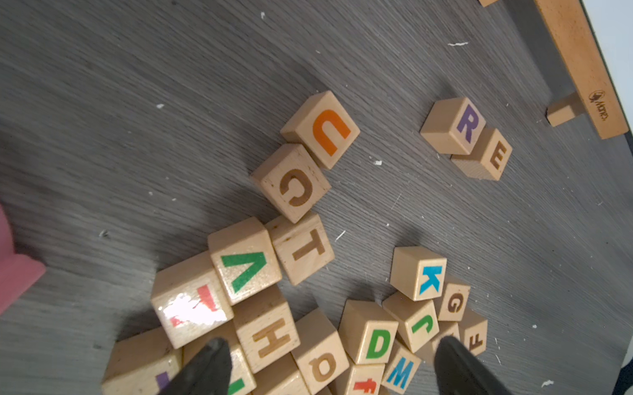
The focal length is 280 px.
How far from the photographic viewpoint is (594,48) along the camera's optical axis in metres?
0.20

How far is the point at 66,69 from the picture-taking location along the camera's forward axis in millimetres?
127

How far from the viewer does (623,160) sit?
390 millimetres

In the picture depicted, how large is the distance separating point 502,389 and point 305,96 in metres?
0.16

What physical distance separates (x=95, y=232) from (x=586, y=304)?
0.59 metres

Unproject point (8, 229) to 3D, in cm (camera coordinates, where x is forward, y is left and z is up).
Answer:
(12.6, 13.2, -1.3)

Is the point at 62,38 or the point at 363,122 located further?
the point at 363,122

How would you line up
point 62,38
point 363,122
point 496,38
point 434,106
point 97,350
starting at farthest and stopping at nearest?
point 496,38, point 434,106, point 363,122, point 97,350, point 62,38

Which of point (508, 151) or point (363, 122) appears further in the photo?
point (508, 151)

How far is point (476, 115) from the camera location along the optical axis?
20.1cm

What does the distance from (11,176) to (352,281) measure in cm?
19.2

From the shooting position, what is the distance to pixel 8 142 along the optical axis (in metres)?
0.12

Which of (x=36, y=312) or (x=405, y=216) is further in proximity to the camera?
(x=405, y=216)

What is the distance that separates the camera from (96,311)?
146mm

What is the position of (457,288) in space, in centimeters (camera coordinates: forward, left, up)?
(21.8, -11.2, -6.8)

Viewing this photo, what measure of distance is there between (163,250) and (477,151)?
224 mm

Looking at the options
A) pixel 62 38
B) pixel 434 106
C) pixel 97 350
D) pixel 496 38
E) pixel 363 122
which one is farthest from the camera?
pixel 496 38

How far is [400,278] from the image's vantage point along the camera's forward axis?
0.703ft

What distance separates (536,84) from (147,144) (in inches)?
13.57

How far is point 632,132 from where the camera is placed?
0.27m

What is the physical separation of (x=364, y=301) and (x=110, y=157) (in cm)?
18.3

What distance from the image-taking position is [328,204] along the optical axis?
193mm

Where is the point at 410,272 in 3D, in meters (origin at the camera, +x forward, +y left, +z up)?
(0.204, -0.069, -0.051)
